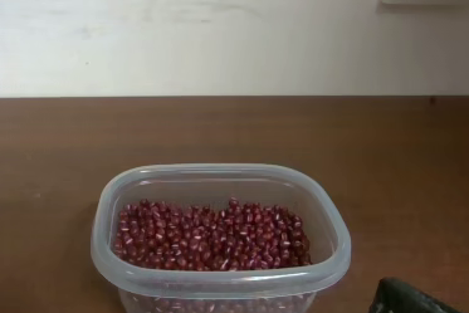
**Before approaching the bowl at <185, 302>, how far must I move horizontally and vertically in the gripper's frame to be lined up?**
Right by 0.4cm, down by 11.6cm

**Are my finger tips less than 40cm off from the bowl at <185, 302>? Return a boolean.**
True

